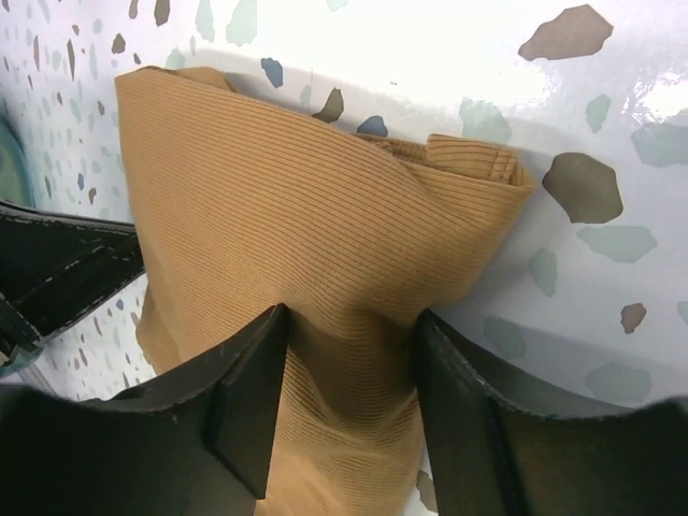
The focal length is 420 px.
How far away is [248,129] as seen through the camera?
141 millimetres

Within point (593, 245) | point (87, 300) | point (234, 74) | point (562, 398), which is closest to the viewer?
point (562, 398)

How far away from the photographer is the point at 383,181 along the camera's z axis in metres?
0.116

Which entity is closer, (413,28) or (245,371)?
(245,371)

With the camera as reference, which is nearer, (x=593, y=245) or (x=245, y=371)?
(x=245, y=371)

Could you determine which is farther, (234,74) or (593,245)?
(234,74)

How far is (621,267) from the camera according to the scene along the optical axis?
107mm

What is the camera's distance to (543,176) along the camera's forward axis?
0.115 metres

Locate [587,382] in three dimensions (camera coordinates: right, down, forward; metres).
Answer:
(0.067, 0.033, 0.119)

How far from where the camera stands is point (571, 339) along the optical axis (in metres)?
0.119

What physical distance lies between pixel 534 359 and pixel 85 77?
331mm

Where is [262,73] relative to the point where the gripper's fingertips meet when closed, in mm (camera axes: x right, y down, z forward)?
(-36, -98, 27)

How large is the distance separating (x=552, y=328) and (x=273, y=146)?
3.98 inches

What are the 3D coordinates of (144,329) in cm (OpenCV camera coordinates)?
(-13.1, 4.1, 26.4)

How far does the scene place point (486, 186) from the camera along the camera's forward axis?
10.6 centimetres

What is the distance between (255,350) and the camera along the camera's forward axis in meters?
0.101

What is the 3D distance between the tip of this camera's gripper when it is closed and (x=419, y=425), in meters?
0.047

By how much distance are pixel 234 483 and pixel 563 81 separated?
4.76 inches

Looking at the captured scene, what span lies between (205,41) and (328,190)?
0.127 m

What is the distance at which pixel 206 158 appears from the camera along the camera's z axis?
0.501ft

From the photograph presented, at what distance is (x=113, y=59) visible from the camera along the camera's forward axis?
259 millimetres

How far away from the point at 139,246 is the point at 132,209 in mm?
38

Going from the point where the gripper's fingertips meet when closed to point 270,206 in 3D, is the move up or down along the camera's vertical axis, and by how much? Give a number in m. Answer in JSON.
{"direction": "up", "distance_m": 0.036}

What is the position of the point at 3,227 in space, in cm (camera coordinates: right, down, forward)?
(-16.4, -1.7, 19.6)

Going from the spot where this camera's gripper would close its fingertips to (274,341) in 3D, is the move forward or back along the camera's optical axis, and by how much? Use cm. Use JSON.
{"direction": "back", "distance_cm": 2.8}

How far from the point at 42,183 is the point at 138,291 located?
197mm

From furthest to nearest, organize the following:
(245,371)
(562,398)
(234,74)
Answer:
1. (234,74)
2. (245,371)
3. (562,398)
